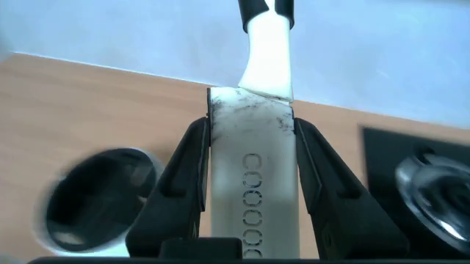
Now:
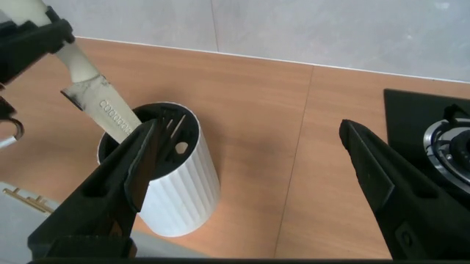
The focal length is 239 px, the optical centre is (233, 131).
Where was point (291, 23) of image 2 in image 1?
hidden
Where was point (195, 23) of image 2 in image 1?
[179, 54]
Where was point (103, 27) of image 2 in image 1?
[83, 52]
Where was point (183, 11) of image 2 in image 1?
[167, 42]
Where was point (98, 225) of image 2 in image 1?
on the gripper
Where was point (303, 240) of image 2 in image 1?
out of view
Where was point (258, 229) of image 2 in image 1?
out of view
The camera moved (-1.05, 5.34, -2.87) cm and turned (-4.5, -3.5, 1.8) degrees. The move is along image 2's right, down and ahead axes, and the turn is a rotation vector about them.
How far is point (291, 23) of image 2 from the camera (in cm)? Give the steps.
In image 1: hidden, so can't triangulate
Depth ≈ 65.5 cm
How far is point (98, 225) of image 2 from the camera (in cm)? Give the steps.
In image 1: it moves with the camera, so can't triangulate
Depth ≈ 7.7 cm
